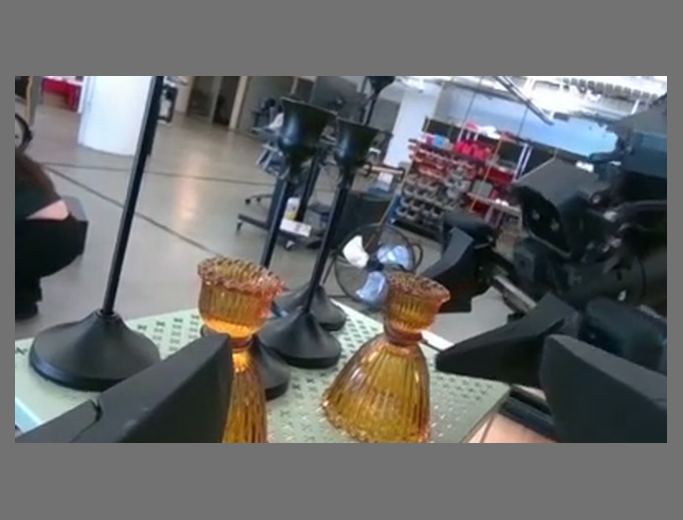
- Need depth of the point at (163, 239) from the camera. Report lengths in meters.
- about 3.65 metres
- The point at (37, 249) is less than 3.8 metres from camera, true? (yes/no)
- yes
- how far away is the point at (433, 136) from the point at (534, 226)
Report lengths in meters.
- about 5.01 metres
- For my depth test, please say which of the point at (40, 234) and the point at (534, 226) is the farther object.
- the point at (40, 234)
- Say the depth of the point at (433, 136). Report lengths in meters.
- about 5.15 metres
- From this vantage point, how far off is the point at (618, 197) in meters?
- about 0.32 metres
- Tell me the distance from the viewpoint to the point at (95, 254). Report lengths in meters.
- about 3.12 metres
